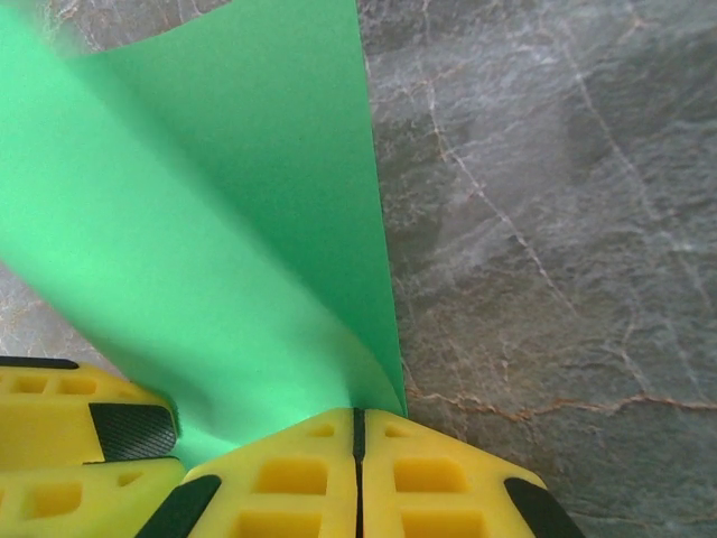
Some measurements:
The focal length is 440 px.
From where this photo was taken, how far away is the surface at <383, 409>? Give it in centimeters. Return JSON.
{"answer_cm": 9.0}
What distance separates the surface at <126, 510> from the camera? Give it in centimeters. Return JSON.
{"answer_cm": 9.1}
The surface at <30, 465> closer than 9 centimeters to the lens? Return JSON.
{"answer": false}
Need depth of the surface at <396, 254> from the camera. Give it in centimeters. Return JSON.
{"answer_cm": 7.9}
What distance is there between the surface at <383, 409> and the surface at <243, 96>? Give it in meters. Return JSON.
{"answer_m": 0.068}
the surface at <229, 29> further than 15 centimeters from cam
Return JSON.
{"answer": false}
